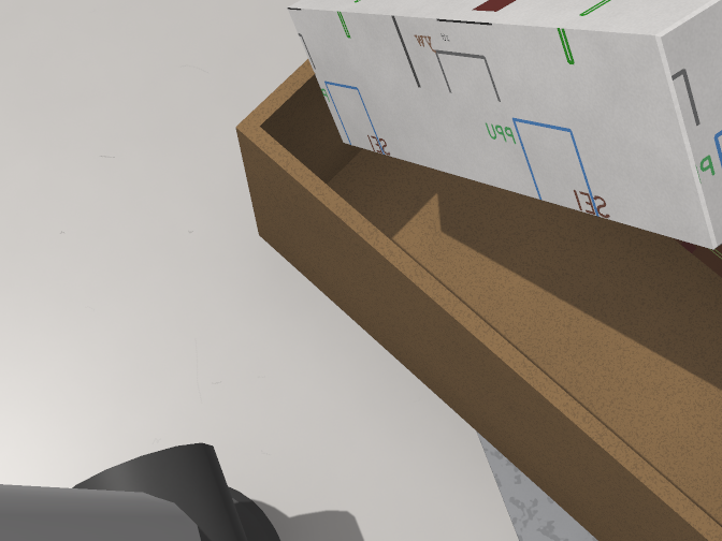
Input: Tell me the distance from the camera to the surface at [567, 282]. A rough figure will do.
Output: 54cm
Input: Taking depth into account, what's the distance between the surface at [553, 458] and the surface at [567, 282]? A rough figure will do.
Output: 11cm
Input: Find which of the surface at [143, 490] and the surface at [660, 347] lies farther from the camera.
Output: The surface at [660, 347]
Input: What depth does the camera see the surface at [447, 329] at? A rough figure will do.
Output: 43cm
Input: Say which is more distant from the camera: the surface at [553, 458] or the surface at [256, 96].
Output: The surface at [256, 96]
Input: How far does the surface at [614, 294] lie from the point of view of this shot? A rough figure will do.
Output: 54cm
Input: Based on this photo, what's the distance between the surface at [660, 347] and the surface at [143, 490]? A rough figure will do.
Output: 26cm
